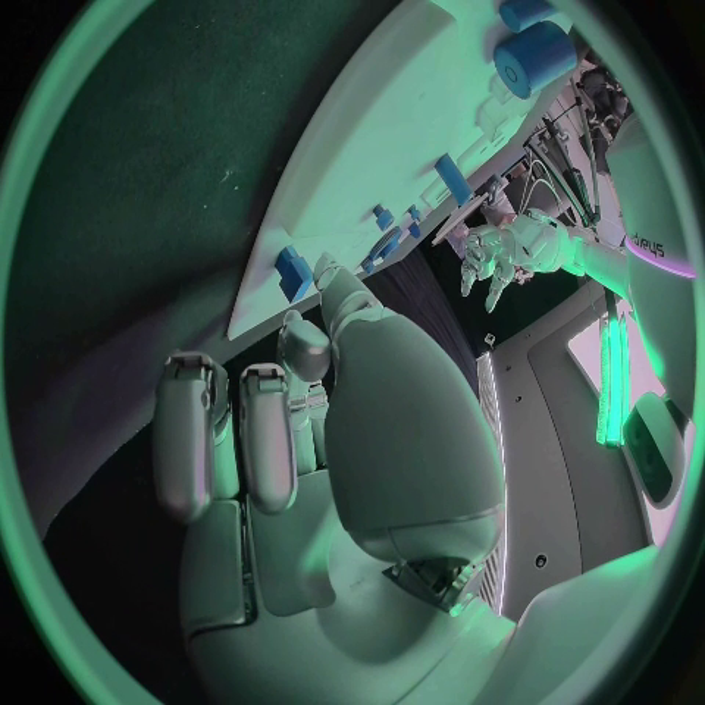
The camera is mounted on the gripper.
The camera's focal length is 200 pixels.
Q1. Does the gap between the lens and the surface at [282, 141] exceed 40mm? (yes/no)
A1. Yes

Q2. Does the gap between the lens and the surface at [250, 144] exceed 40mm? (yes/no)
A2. Yes

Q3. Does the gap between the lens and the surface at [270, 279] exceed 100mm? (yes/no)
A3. Yes

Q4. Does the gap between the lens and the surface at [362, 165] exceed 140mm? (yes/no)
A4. No

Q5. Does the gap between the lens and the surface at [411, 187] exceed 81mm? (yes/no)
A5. Yes

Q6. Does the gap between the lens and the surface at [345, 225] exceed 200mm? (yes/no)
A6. No

